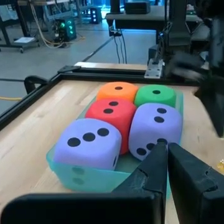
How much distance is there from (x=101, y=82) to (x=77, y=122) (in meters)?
0.370

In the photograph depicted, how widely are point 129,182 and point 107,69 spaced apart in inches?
26.90

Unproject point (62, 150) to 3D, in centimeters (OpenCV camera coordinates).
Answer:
(-6.4, 5.2, 28.1)

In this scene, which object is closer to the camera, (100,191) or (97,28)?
(100,191)

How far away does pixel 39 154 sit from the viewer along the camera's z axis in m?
0.404

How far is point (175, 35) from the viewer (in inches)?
21.43

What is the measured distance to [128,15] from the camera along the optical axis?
1000 mm

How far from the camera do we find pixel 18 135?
1.524ft

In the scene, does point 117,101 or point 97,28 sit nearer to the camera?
point 117,101

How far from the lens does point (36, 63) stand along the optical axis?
3.588 m

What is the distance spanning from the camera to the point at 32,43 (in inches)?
181.58

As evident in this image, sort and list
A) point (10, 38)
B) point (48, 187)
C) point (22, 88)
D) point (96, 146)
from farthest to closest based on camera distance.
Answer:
point (10, 38) → point (22, 88) → point (48, 187) → point (96, 146)

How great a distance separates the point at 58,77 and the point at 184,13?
43.7 cm

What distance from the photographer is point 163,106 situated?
0.346m

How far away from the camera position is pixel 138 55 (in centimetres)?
316.5

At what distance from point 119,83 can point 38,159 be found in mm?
220

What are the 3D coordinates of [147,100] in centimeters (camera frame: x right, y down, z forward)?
(6.7, -2.1, 37.1)
